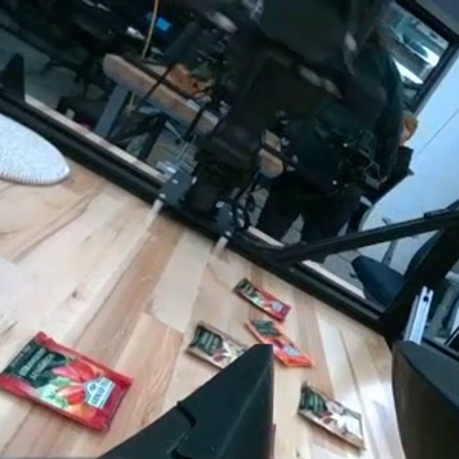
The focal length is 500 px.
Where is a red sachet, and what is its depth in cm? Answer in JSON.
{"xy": [51, 375], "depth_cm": 32.9}
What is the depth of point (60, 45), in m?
3.723
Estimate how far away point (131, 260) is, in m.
0.543
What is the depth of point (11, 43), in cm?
379.0
